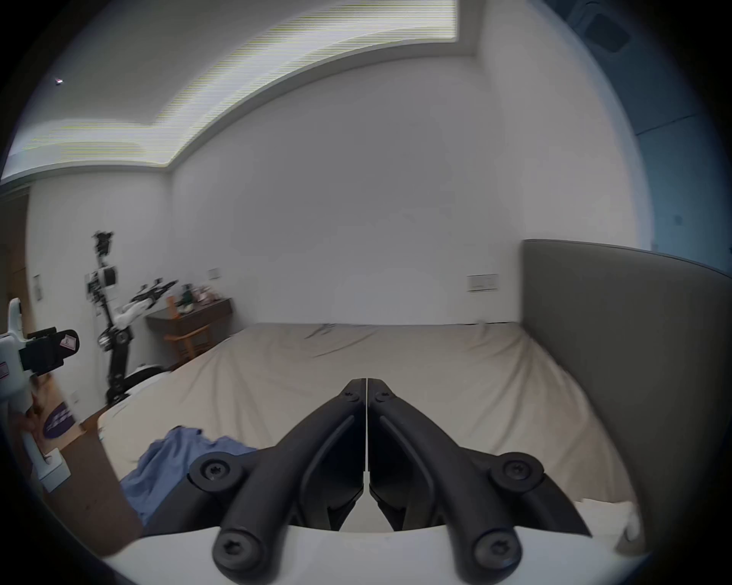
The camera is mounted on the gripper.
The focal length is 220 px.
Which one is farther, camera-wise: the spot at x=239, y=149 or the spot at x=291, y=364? the spot at x=239, y=149
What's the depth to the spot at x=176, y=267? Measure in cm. 199 centimetres
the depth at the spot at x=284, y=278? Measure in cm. 154 centimetres
